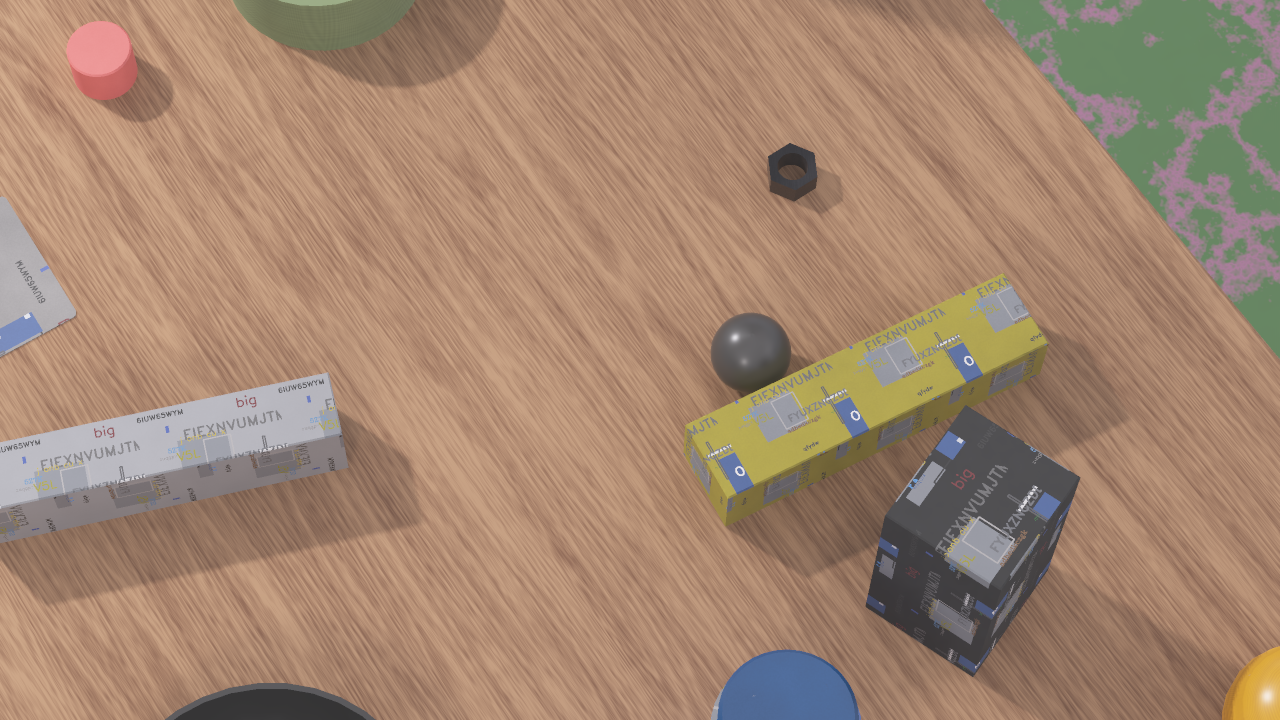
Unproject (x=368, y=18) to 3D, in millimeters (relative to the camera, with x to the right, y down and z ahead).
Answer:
(-151, -190, 1764)

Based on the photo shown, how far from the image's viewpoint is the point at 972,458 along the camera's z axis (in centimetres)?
154.4

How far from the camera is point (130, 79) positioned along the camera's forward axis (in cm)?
176.3

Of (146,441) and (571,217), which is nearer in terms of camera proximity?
(146,441)

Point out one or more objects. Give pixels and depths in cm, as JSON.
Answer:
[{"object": "cylinder", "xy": [102, 60], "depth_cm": 174.6}, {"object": "ball", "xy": [750, 352], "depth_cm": 166.1}]

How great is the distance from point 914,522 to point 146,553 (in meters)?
0.409

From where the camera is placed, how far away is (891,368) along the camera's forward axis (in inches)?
65.33

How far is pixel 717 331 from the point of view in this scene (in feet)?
5.508

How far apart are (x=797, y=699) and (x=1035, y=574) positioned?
176 mm

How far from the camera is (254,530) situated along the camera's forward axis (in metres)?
1.660

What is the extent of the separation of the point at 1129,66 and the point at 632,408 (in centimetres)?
104.8

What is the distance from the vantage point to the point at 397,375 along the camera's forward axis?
1.698m

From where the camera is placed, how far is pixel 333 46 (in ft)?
5.836

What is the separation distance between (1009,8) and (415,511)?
1127mm

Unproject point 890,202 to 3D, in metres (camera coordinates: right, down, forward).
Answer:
(0.138, -0.087, 1.746)

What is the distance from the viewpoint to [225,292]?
67.64 inches
